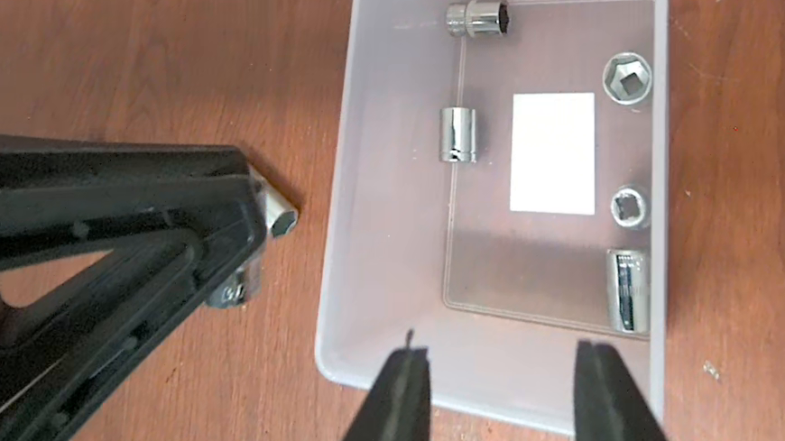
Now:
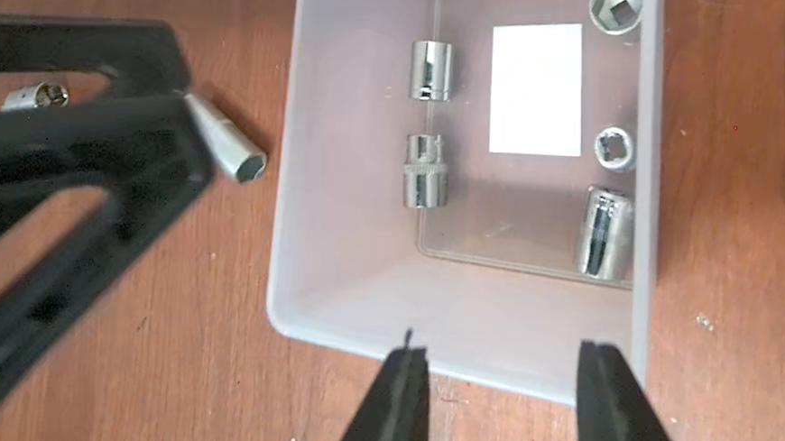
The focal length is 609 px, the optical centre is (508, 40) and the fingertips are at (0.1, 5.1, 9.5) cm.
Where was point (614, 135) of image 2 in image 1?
[629, 196]
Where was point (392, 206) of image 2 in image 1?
[419, 260]
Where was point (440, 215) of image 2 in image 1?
[464, 270]
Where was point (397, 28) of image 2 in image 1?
[424, 95]
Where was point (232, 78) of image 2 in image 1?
[266, 137]
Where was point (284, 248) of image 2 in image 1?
[330, 300]
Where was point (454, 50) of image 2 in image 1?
[478, 115]
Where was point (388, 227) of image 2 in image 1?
[415, 280]
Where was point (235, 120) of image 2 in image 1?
[268, 177]
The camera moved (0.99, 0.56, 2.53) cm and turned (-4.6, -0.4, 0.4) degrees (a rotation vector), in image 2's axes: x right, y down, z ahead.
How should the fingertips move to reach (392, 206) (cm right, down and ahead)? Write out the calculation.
Same point in image 1: (419, 260)
Lens distortion: small
With the camera's turn undone = (419, 260) rotated by (4.6, 0.4, -0.4) degrees = (427, 207)
Parallax in x = 427 − 392 = 35 px
Pixels from centre = 427 − 508 = -81 px
Depth = (focal length × move right − pixels from centre × move ahead) ÷ parallax = (609 × 0.99 − (-81) × 2.53) ÷ 35 = (602.91 − (-204.93)) ÷ 35 = 807.84 ÷ 35 = 23.1 cm
Right of the camera ≈ -4.4 cm
Down from the camera ≈ 5.9 cm
From the fingertips = (right, down, depth) − fingertips = (-4.4, 5.9, 23.1) − (0.1, 5.1, 9.5) = (-4.5, 0.8, 13.6) cm
Between the fingers? no
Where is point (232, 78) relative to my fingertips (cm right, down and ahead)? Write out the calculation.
Same point in image 1: (266, 137)
Lens distortion: small
With the camera's turn undone = (266, 137) rotated by (4.6, 0.4, -0.4) degrees = (274, 89)
Parallax in x = 274 − 232 = 42 px
Pixels from centre = 274 − 508 = -234 px
Depth = (focal length × move right − pixels from centre × move ahead) ÷ parallax = (609 × 0.99 − (-234) × 2.53) ÷ 42 = (602.91 − (-592.02)) ÷ 42 = 1194.93 ÷ 42 = 28.5 cm
Right of the camera = (x − centre x) × depth ÷ focal length = (232 − 508) × 28.5 ÷ 609 = -12.9 cm
Down from the camera = (y − centre y) × depth ÷ focal length = (78 − 40) × 28.5 ÷ 609 = 1.8 cm
From the fingertips = (right, down, depth) − fingertips = (-12.9, 1.8, 28.5) − (0.1, 5.1, 9.5) = (-13.0, -3.3, 19.0) cm
Between the fingers? no
